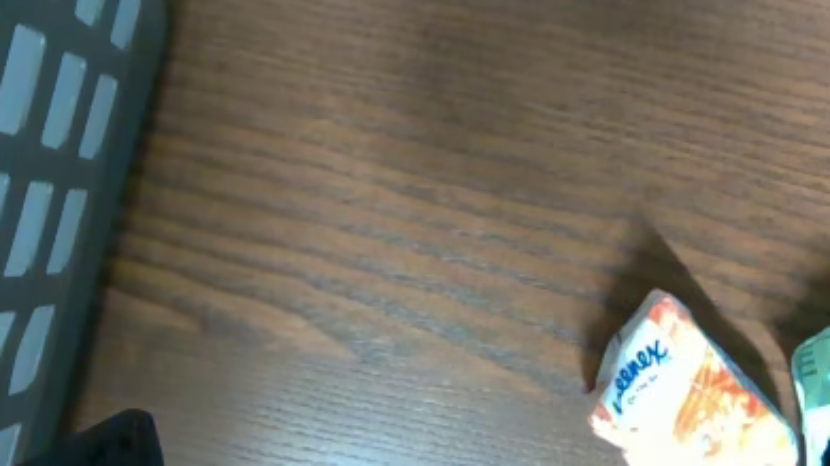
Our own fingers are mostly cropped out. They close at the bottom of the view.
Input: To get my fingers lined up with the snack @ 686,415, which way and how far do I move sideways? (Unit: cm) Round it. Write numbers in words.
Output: Right: six centimetres.
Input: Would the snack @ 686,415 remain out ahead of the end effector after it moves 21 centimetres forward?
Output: No.
